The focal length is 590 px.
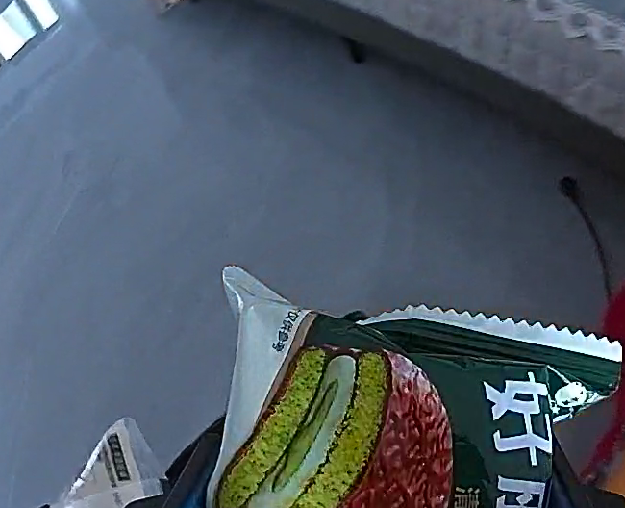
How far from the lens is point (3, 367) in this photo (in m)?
1.168

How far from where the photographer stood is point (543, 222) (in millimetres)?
1010

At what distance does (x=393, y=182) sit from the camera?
1.142m

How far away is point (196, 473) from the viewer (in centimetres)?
9.9

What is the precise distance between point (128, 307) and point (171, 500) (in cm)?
112.1

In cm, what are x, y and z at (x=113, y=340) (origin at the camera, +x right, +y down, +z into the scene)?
(-39.8, 16.5, 112.4)

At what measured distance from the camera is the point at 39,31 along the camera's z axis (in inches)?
77.55

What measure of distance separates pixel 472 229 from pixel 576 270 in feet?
0.667

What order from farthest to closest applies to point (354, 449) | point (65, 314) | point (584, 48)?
1. point (65, 314)
2. point (584, 48)
3. point (354, 449)

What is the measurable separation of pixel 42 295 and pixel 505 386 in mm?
1308

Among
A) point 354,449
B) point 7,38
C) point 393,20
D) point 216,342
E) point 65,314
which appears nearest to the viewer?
point 354,449

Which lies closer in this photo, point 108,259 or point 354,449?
point 354,449

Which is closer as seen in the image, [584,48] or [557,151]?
[584,48]

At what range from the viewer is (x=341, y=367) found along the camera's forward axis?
4.08 inches

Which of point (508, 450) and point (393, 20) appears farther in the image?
point (393, 20)

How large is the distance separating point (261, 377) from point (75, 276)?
49.11 inches

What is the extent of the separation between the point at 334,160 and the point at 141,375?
0.574 m

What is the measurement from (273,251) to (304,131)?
306 millimetres

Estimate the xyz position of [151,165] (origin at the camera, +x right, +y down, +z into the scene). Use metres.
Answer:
(-0.382, -0.209, 1.354)

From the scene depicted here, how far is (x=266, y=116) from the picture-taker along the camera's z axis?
52.47 inches

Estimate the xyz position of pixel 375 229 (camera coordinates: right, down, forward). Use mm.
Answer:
(117, -46, 1098)

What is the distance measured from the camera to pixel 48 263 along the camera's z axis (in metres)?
1.288

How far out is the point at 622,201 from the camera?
38.84 inches
